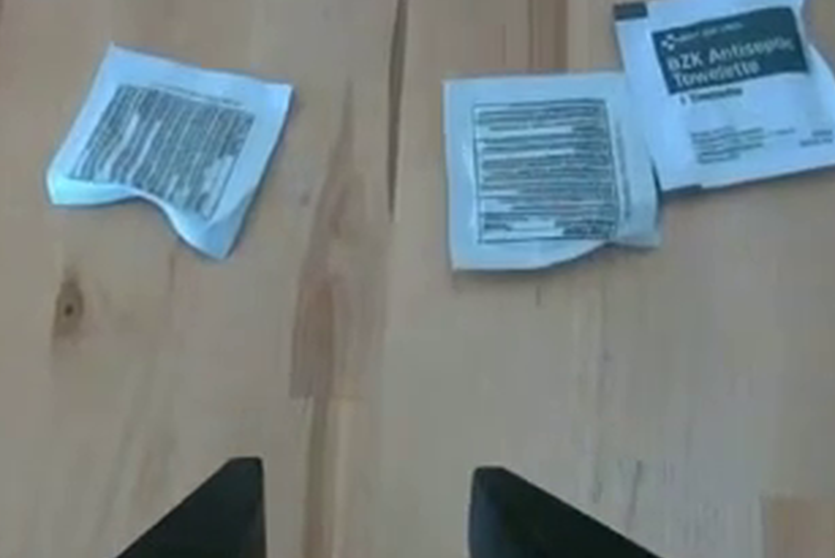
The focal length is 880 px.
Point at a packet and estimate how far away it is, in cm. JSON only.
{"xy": [743, 107], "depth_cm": 22.0}
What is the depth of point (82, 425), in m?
0.225
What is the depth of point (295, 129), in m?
0.239
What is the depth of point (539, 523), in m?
0.088
